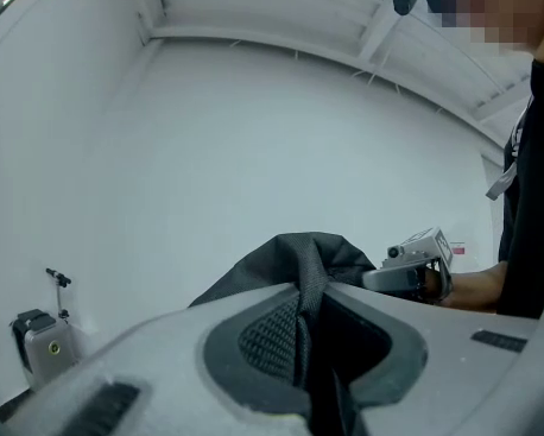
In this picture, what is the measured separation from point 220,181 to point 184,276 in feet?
1.779

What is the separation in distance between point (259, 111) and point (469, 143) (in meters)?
2.440

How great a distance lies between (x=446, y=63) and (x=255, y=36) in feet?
5.481

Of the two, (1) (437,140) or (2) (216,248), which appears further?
(1) (437,140)

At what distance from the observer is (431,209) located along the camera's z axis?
109.2 cm

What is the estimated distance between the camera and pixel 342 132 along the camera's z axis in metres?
1.085

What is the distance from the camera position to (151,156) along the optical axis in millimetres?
958

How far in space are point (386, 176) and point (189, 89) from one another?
151.3 cm

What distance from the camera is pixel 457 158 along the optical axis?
1.175 meters

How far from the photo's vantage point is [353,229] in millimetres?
1035

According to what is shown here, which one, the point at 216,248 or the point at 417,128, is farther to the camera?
the point at 417,128

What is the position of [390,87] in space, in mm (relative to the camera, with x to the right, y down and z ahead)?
(1057, -1215, 1166)

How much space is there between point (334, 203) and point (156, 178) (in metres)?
1.049

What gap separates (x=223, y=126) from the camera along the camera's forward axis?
1.024 meters

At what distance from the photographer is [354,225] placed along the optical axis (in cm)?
103.7

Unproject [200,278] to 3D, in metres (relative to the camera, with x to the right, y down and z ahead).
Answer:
(-0.382, 0.320, 0.938)

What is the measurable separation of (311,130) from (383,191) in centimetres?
65.4

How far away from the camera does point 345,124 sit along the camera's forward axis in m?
1.094

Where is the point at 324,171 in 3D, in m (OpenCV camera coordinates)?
(0.323, -0.287, 1.051)

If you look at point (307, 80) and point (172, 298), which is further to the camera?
point (307, 80)

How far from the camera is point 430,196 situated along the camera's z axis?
3.611 ft
